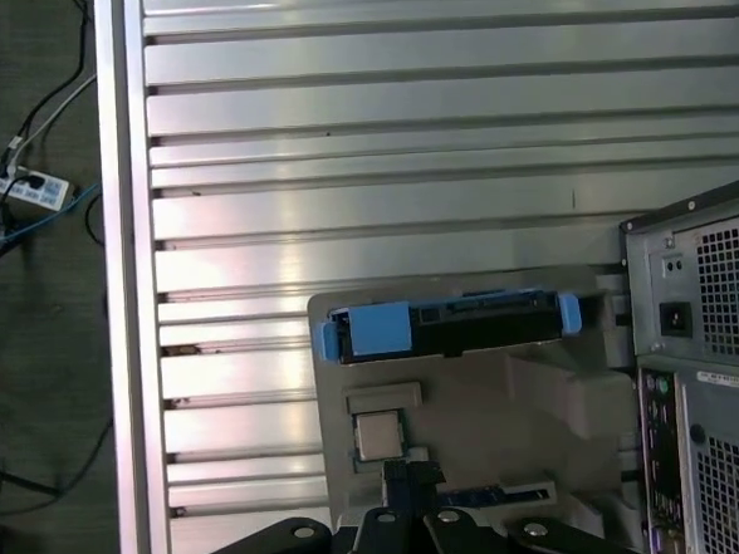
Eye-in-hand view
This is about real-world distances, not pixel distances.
point-to-point distance the spot at pixel (420, 426)–the spot at pixel (327, 383): 7.5 centimeters
the spot at pixel (327, 383) distance from lens: 36.4 centimeters
depth at the spot at pixel (216, 21): 39.2 centimeters
nearer to lens (the spot at pixel (8, 499) / the spot at pixel (613, 356)): the spot at pixel (613, 356)
3D dist the spot at pixel (432, 157) to the spot at pixel (484, 434): 21.2 centimeters
measured distance the spot at pixel (613, 356) to the spot at pixel (216, 21): 40.1 centimeters
